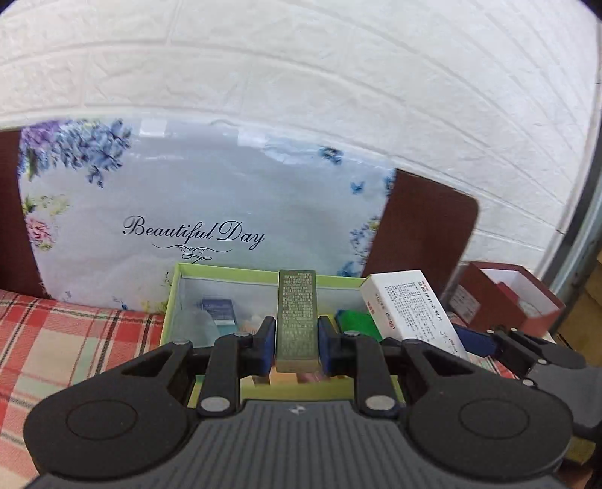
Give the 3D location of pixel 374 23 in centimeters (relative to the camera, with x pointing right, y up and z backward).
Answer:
(9.4, 27.9, -24.1)

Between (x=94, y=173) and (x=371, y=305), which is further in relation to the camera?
(x=94, y=173)

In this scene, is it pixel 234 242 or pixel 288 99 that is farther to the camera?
pixel 234 242

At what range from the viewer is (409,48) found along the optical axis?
265 mm

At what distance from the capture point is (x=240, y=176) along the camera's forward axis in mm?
293

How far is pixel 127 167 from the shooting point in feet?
0.823

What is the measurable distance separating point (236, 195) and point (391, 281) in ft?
0.626

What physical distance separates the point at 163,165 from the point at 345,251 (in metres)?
0.255

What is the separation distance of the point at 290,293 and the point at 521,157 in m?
0.552

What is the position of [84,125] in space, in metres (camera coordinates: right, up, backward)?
(-0.233, 0.141, -0.215)

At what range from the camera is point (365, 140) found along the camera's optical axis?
1.069 feet

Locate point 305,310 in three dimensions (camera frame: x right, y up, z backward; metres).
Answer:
(0.005, -0.031, -0.152)

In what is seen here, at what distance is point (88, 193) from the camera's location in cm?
25.0

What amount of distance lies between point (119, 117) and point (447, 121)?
426mm

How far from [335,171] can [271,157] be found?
0.078m

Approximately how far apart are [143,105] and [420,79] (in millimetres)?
342

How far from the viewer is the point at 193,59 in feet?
0.753

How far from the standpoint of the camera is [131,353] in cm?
28.2

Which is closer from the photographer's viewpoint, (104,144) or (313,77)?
(104,144)

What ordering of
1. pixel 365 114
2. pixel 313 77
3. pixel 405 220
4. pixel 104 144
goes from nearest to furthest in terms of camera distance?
pixel 104 144 < pixel 313 77 < pixel 365 114 < pixel 405 220

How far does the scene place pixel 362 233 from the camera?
372 mm

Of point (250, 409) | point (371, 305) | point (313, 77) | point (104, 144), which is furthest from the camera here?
point (313, 77)

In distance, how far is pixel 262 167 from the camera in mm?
293
